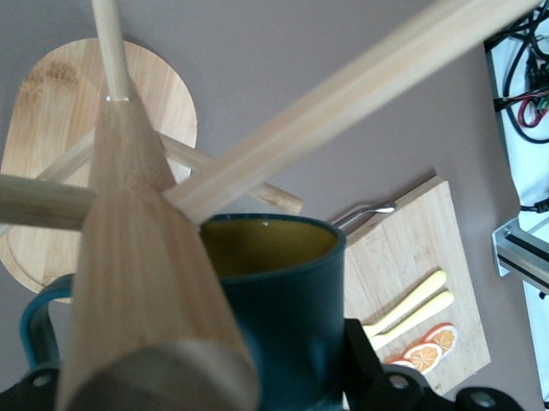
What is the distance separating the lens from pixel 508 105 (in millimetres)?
440

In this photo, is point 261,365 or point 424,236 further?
point 424,236

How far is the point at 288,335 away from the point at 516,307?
1.983 feet

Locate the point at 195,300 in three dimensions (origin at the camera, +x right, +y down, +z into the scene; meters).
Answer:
(-0.012, 0.015, 0.064)

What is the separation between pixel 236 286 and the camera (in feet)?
0.323

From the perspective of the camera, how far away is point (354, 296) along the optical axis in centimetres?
44.3

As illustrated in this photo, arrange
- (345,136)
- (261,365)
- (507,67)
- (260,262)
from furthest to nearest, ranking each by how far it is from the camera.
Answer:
(507,67) > (345,136) > (260,262) > (261,365)

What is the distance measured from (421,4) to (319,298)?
34.0 centimetres

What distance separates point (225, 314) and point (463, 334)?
560 mm

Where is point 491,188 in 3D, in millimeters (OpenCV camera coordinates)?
(250, -20, 474)

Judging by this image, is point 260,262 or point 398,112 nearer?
point 260,262

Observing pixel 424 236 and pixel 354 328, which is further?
pixel 424 236

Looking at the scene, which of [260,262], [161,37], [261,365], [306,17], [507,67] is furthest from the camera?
[507,67]

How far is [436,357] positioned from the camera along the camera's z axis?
1.737 feet

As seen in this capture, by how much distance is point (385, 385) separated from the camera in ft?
0.371

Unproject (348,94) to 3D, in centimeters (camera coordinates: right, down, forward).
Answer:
(1.3, -2.0, 7.1)

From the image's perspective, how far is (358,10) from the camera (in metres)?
0.338

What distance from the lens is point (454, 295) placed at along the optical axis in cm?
50.2

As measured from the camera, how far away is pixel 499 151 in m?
0.457

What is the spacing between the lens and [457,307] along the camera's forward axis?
0.514 metres

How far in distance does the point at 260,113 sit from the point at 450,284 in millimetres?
318

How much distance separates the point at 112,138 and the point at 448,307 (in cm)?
48.4
